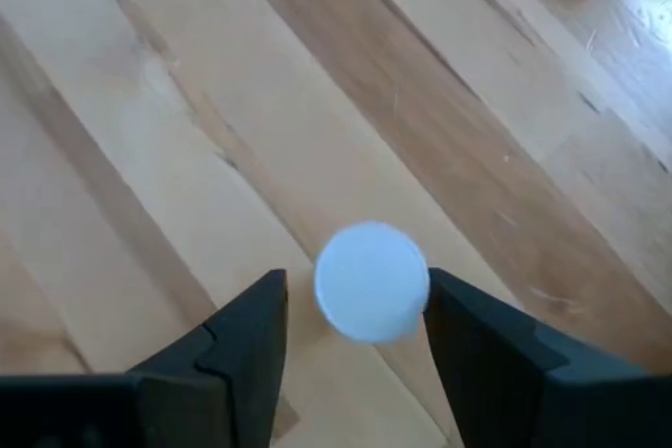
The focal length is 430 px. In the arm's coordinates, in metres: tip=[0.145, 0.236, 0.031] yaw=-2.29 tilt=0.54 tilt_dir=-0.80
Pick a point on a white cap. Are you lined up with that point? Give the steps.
White cap: at (372, 273)
Where the gripper would land: (362, 285)
Error right in the image ≈ -0.001 m
Error up in the image ≈ 0.002 m
Image right, in the arm's axes = (cos(yaw), sin(yaw)) = (cos(-2.29), sin(-2.29)) = (-0.659, -0.752)
Image up, in the arm's axes = (-sin(yaw), cos(yaw)) = (0.752, -0.659)
Move = error right × image right + error up × image up = -0.001 × (-0.659, -0.752) + 0.002 × (0.752, -0.659) = (0.002, -0.001) m
Goal = tip + move = (0.145, 0.236) + (0.002, -0.001) = (0.147, 0.235) m
Distance to move = √(0.002² + (-0.001)²) = 0.002 m
Lined up (within 0.02 m)? 0.002 < 0.02, so yes
